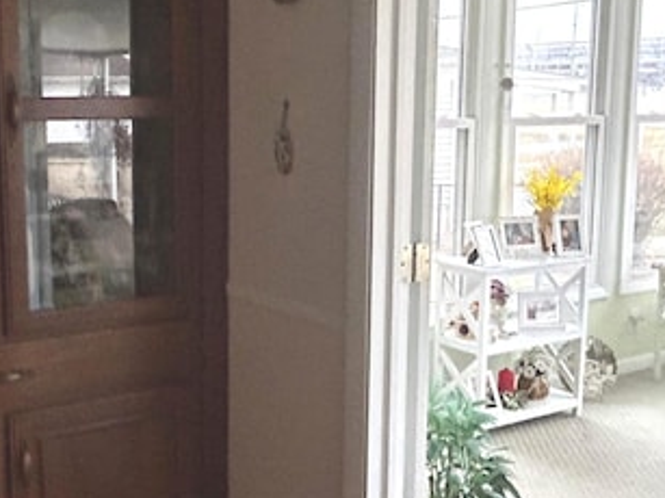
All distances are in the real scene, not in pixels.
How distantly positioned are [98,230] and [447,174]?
6.86ft

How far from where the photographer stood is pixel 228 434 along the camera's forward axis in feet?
8.45

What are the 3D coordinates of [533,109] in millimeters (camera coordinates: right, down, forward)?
(900, -634, 4431)

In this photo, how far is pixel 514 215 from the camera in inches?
172

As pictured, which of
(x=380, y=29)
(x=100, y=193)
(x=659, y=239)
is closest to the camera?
(x=380, y=29)

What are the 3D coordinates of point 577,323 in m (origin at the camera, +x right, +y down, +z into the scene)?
(1.05, 0.32, 4.29)

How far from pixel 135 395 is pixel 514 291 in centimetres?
211

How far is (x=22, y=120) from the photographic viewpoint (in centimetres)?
216

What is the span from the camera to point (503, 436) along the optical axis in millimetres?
4156

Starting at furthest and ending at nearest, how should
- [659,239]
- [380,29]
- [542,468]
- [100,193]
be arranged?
[659,239], [542,468], [100,193], [380,29]

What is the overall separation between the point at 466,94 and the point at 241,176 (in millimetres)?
1970

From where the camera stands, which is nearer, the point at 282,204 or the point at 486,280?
the point at 282,204

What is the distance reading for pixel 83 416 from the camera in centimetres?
234

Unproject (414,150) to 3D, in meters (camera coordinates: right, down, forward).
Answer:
(0.18, -0.22, 2.12)

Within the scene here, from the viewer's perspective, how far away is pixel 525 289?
13.6ft

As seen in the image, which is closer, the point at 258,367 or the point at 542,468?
the point at 258,367

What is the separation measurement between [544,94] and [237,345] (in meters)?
2.48

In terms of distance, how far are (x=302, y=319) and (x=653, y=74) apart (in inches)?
129

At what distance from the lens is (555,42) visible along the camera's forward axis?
4.47 meters

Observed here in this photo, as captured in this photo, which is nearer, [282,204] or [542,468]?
[282,204]

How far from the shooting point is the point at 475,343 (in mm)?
3914

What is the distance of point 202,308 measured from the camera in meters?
2.50

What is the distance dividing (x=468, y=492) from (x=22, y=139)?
143cm
